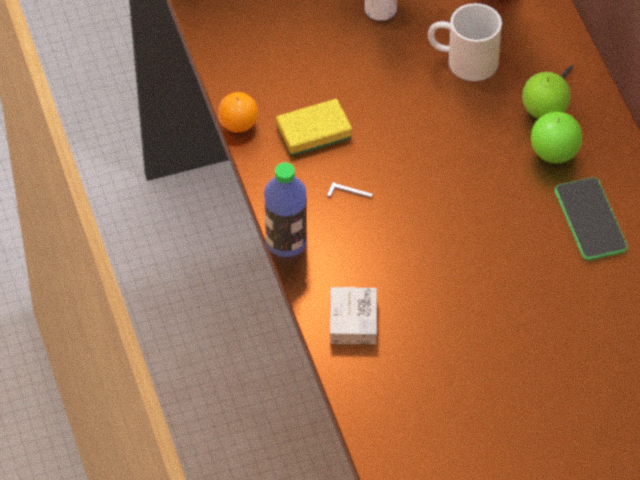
How far from the camera would you say the phone at (591, 219) is? Round it.

~4.2 m.

How far from the camera would you say the box at (353, 315) is? Round it.

~4.1 m.

How far from the camera would you say the sponge at (314, 127) is? Round it.

~4.3 m.

How far from the camera would you say the surface at (301, 351) is? Round it.

~5.0 m.

How far from the camera would you say the surface at (193, 90) is? Round it.

~5.1 m.

How far from the camera would you say the mug at (471, 41) is? Round it.

~4.3 m.

How far does the surface at (318, 265) lie from the point of view of this shot? Round it.

~4.2 m.

Report the depth value at the surface at (292, 126). Round it.

~4.3 m.

